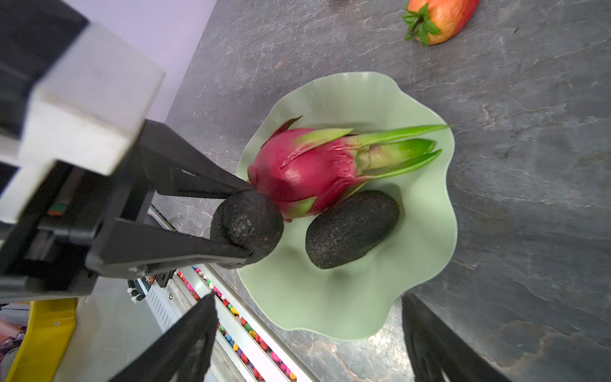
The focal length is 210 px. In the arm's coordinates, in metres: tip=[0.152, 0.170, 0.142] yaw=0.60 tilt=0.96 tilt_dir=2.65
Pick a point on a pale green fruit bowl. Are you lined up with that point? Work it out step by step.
Pale green fruit bowl: pixel (336, 303)
Where the gripper would land if lowered vertically: (368, 289)
Offset right in the picture ~ -0.028 m
Offset up in the picture ~ -0.011 m
Picture right, in the arm's axes = (cos(yaw), sin(yaw)) = (cos(0.60), sin(0.60)) = (0.825, 0.565)
Picture up, in the arm's axes = (-sin(yaw), cos(yaw)) = (-0.565, 0.825)
Move = offset right * picture right + offset up * picture up = -0.028 * (0.825, 0.565) + (-0.011) * (-0.565, 0.825) = (-0.017, -0.025) m
Goal = tip + move = (0.152, 0.170) + (-0.017, -0.025) = (0.135, 0.145) m
Distance to move = sqrt((-0.017)**2 + (-0.025)**2) = 0.030 m
Lined up (within 0.02 m)? 0.030 >= 0.02, so no
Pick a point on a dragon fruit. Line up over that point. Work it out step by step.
Dragon fruit: pixel (312, 166)
Where the gripper would land if lowered vertically: (368, 289)
Offset right in the picture ~ -0.029 m
Offset up in the picture ~ 0.092 m
Picture right, in the arm's axes = (cos(yaw), sin(yaw)) = (cos(0.60), sin(0.60)) = (0.825, 0.565)
Picture up, in the arm's axes = (-sin(yaw), cos(yaw)) = (-0.565, 0.825)
Move = offset right * picture right + offset up * picture up = -0.029 * (0.825, 0.565) + 0.092 * (-0.565, 0.825) = (-0.076, 0.060) m
Goal = tip + move = (0.152, 0.170) + (-0.076, 0.060) = (0.076, 0.230) m
Distance to move = sqrt((-0.076)**2 + 0.060**2) = 0.097 m
Already lined up (within 0.02 m)? 0.097 >= 0.02, so no
